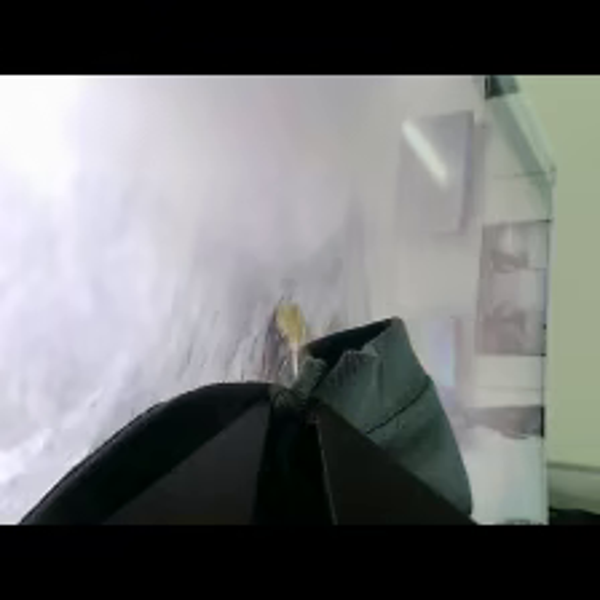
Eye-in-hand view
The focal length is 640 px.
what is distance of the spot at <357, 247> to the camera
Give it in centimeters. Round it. The camera is 62 centimeters from the spot at <357, 247>.
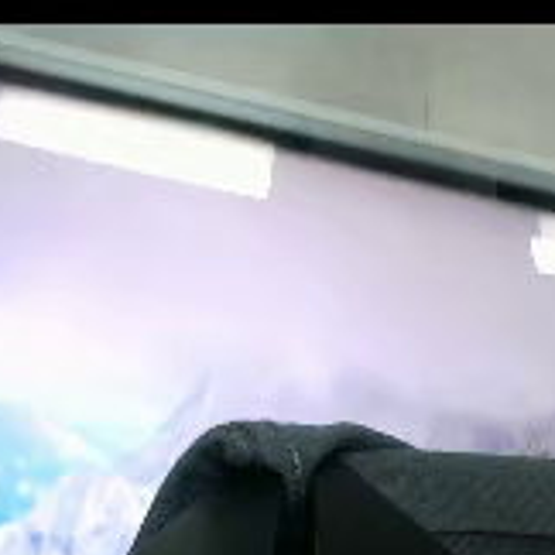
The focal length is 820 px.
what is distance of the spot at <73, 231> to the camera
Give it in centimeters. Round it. The camera is 85 centimeters from the spot at <73, 231>.
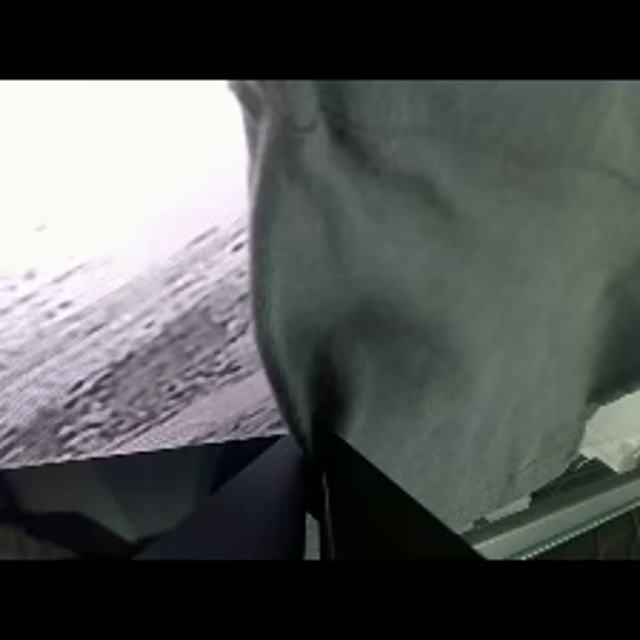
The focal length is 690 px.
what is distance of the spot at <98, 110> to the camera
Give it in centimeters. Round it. The camera is 10 centimeters from the spot at <98, 110>.
